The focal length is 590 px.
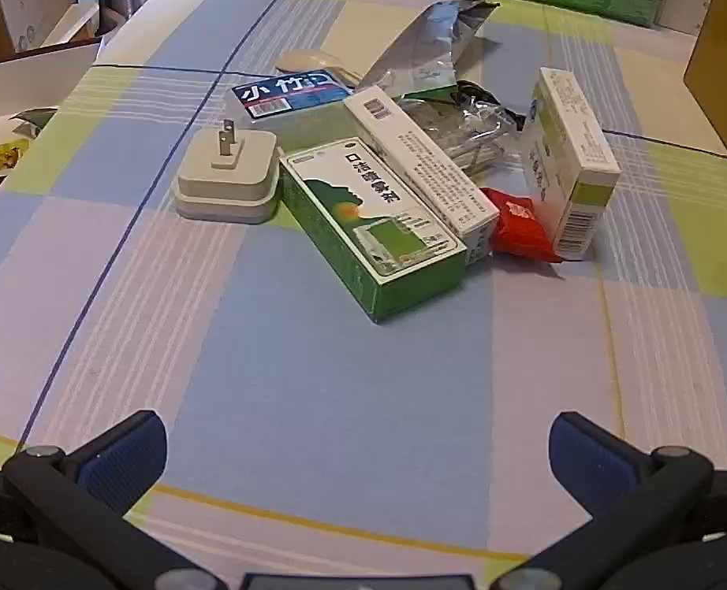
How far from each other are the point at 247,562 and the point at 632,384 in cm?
21.3

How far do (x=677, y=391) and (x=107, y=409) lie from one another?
296 millimetres

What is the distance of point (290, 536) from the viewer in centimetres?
23.1

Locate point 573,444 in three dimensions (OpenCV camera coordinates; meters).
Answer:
(0.046, 0.033, 0.122)

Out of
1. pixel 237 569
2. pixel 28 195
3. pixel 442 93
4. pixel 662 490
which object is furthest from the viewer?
pixel 442 93

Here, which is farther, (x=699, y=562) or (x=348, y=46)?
(x=348, y=46)

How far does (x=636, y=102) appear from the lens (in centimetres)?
48.2

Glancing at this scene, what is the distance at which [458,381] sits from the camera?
287 mm

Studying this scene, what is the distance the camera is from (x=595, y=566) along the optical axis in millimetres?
64

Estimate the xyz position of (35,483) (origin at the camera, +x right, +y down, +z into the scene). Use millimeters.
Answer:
(-52, 30, 80)

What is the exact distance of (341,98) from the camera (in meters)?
0.391

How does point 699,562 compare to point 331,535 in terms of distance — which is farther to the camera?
point 331,535

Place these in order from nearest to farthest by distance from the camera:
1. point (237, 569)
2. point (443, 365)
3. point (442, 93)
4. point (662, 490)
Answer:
point (662, 490), point (237, 569), point (443, 365), point (442, 93)

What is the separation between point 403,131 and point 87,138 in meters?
0.234

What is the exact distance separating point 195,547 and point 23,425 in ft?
0.349

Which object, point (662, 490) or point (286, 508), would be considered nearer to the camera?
point (662, 490)

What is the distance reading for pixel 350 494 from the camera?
0.807 feet

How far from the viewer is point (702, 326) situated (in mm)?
321

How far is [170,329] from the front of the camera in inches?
11.55

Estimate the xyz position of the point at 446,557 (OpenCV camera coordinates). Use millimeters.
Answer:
(35, 111, 230)

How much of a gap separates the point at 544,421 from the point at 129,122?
35.1cm

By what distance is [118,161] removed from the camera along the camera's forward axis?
37.6 centimetres

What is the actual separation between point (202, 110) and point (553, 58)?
333 millimetres
